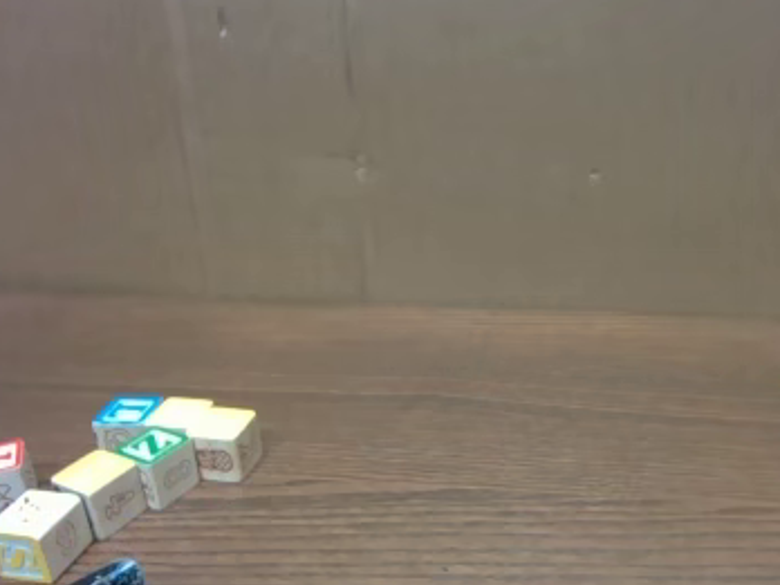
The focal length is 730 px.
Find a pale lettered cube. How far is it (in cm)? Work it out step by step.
Position in the image: (39, 532)
Edges: (11, 504), (66, 568)
Apparent size = √((66 - 11)² + (568 - 504)²) = 84 px
Real size ≈ 4.1 cm
Distance from the camera = focal length × real size / apparent size = 730 × 4.1 / 84 = 35.6 cm
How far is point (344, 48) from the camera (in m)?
0.555
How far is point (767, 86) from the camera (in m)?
0.536
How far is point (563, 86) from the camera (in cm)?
55.1
